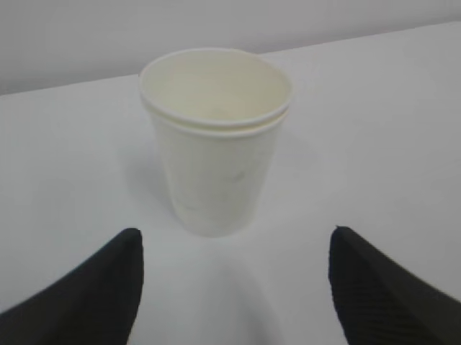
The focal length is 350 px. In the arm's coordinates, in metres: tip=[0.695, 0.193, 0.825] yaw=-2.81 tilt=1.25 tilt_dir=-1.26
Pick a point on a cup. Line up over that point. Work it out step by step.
Cup: pixel (215, 102)
Spot straight below the gripper: (225, 344)
Gap right in the picture ≈ -0.012 m
Gap up in the picture ≈ 0.107 m
Picture right, in the arm's axes = (cos(yaw), sin(yaw)) = (cos(-2.81), sin(-2.81)) = (-0.946, -0.326)
Picture up, in the arm's axes = (-sin(yaw), cos(yaw)) = (0.326, -0.946)
Move = gap right * picture right + gap up * picture up = -0.012 * (-0.946, -0.326) + 0.107 * (0.326, -0.946) = (0.046, -0.097) m
Goal = tip + move = (0.695, 0.193) + (0.046, -0.097) = (0.741, 0.096) m
Length of the move = sqrt(0.046^2 + (-0.097)^2) = 0.107 m
Lined up before the move (within 0.02 m)? 0.107 >= 0.02, so no
